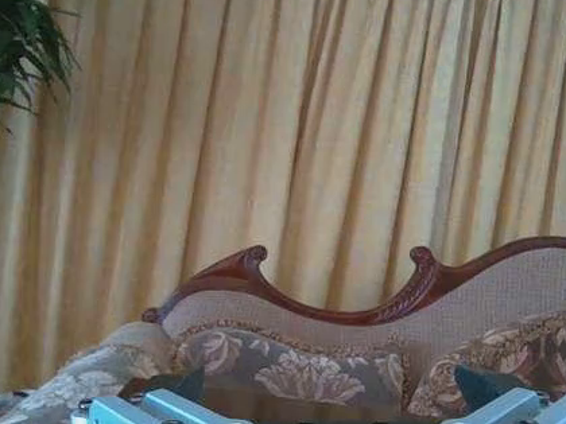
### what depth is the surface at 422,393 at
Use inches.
about 59.7 inches

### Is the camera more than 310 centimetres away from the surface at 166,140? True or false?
false

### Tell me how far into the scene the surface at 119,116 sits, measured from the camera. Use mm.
about 2284 millimetres

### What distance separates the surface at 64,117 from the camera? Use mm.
about 2275 millimetres

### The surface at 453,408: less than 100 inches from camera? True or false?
true

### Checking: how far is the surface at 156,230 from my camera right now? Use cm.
about 230.1 centimetres

